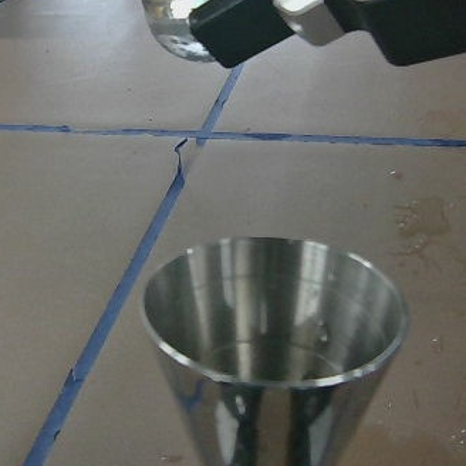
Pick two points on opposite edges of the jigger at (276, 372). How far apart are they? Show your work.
Real span ≈ 3.8 cm
Endpoints: (164, 372), (384, 372)
Apparent span = 384 - 164 = 220 px
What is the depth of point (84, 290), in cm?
42.8
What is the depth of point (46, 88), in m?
0.692
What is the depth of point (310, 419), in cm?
10.9
